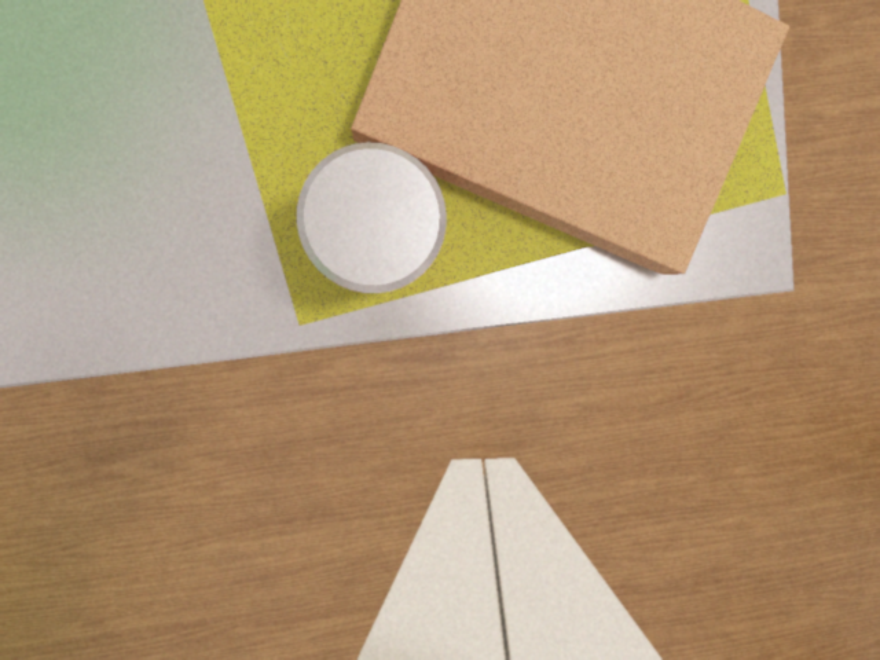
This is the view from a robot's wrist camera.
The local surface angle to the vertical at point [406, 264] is 89°.
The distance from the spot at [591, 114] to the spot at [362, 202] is 17.7 centimetres.
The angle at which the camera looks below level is 83°.
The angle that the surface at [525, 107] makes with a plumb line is 90°.
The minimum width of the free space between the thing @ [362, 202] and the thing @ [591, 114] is 1.6 centimetres.
